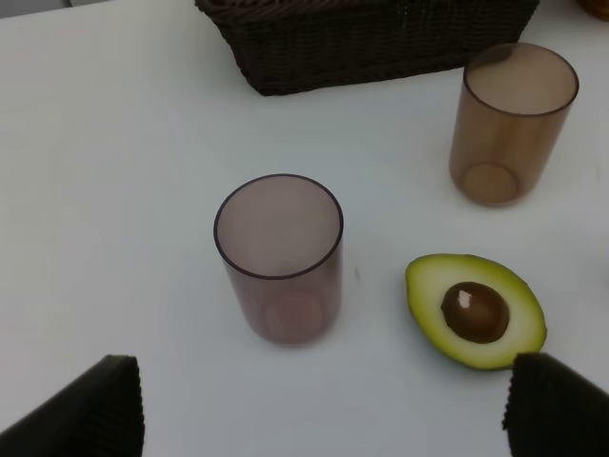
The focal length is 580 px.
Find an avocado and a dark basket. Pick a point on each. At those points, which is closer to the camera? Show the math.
Avocado: pixel (476, 310), depth ≈ 34.0 cm
Dark basket: pixel (381, 47), depth ≈ 48.9 cm
Compare the depths: 34.0 < 48.9
Closer: avocado
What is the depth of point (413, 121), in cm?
49.5
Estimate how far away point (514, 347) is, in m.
0.338
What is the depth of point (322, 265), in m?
0.301
